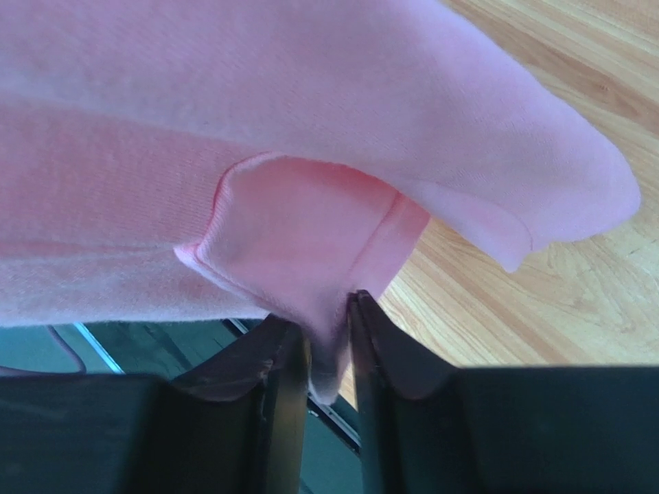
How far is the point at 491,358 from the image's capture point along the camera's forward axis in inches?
11.31

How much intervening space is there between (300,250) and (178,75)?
0.059 meters

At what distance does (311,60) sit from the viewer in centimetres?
9.5

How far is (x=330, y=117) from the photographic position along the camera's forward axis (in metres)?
0.104

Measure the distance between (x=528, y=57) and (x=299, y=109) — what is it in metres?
0.229

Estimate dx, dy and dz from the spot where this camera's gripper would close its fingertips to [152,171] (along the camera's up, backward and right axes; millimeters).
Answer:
(32, 58, -36)

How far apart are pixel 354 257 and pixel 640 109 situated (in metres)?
0.212

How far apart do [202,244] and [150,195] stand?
0.053 ft

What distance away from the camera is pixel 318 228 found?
0.422 feet

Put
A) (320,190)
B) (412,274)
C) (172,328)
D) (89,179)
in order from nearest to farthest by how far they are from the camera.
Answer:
(89,179) < (320,190) < (412,274) < (172,328)

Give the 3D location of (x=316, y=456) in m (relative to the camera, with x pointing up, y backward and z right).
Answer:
(-0.164, -0.345, -0.010)

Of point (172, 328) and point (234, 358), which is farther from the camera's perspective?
point (172, 328)

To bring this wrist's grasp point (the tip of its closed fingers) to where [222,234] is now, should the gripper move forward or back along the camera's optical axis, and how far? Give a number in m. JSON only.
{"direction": "back", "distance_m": 0.044}

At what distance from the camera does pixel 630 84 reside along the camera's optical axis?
0.808 ft

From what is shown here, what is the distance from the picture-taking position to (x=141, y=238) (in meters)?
0.096

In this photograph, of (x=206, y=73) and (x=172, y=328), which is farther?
(x=172, y=328)

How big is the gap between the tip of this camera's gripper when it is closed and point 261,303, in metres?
0.036

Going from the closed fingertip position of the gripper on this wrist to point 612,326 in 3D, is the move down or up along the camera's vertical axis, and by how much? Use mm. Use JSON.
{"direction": "down", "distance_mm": 30}

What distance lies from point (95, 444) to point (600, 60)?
0.306 meters

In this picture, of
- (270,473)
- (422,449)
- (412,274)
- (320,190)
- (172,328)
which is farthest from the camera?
(172,328)

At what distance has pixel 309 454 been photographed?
0.348 meters

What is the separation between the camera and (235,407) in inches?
1.69

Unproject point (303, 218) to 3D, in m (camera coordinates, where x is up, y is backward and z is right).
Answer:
(0.008, -0.124, -0.007)

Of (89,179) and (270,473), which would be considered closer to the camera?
(270,473)

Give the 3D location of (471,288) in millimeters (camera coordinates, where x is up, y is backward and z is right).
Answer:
(-27, -290, 93)

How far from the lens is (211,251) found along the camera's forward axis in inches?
4.12

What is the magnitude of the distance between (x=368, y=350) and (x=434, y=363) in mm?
14
